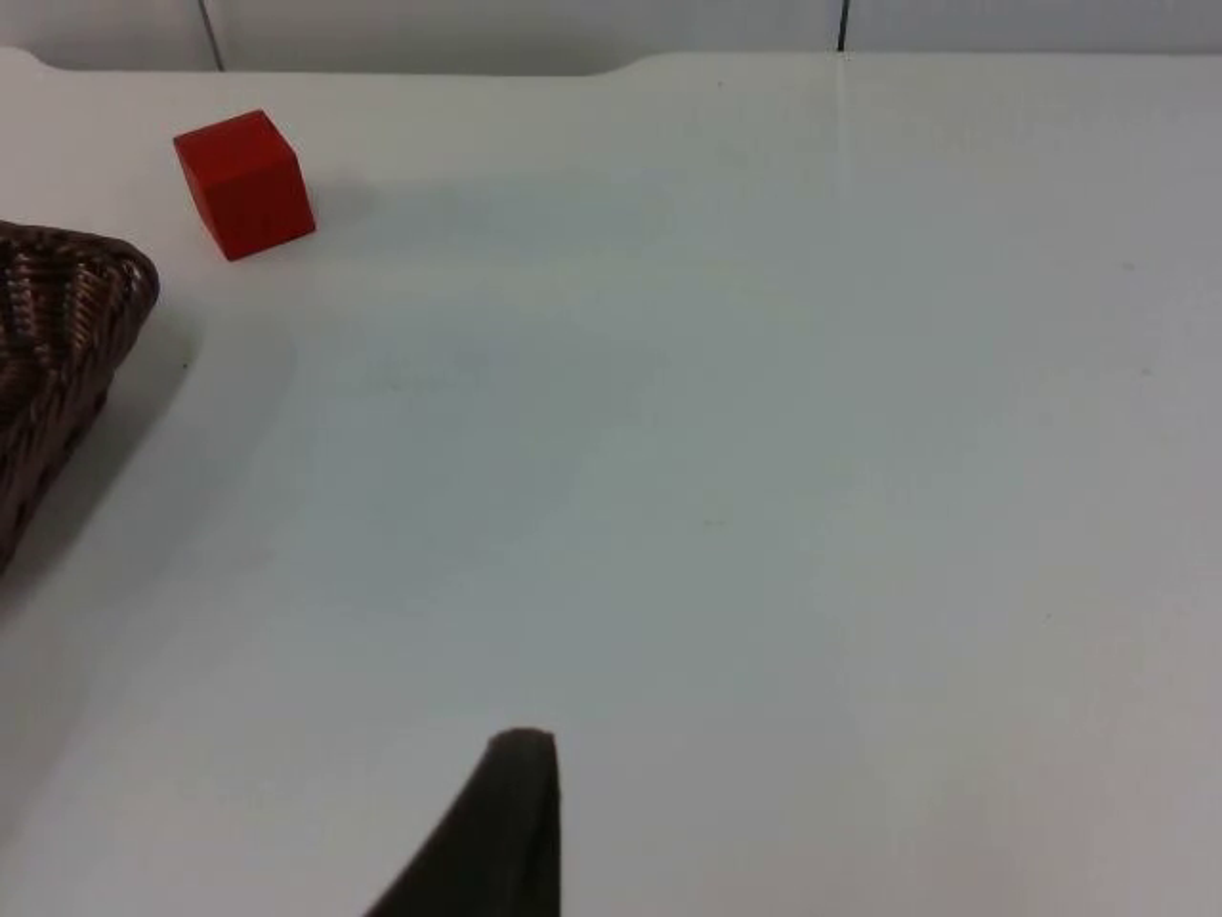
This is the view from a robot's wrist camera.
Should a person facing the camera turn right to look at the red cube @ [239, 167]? yes
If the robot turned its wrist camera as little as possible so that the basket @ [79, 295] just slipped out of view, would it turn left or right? right
